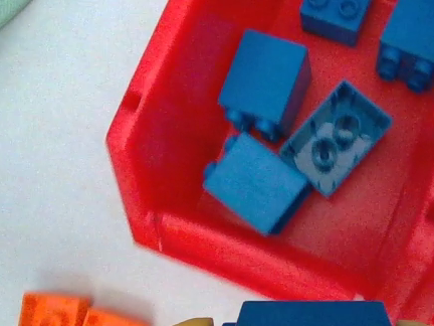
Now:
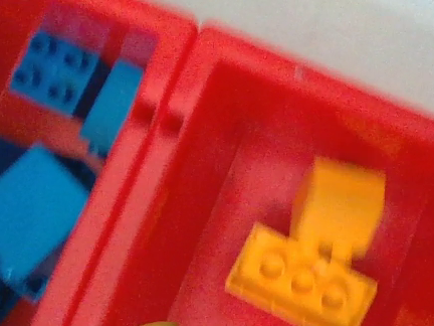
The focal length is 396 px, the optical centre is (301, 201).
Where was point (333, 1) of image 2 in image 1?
out of view
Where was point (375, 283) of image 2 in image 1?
out of view
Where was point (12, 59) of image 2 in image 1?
out of view
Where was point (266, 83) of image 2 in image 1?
out of view
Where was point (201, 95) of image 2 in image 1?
out of view
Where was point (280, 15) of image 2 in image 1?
out of view
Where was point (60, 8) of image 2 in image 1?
out of view
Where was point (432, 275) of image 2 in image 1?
out of view
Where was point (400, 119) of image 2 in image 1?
out of view
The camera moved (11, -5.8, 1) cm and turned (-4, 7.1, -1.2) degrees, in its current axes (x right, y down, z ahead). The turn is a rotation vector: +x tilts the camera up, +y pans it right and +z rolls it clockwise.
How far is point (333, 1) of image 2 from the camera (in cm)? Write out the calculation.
Same point in image 1: out of view, so can't triangulate
Depth by eye ≈ 20.5 cm
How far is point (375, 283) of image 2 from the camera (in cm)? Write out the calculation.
Same point in image 1: out of view, so can't triangulate
Depth by eye ≈ 19.5 cm
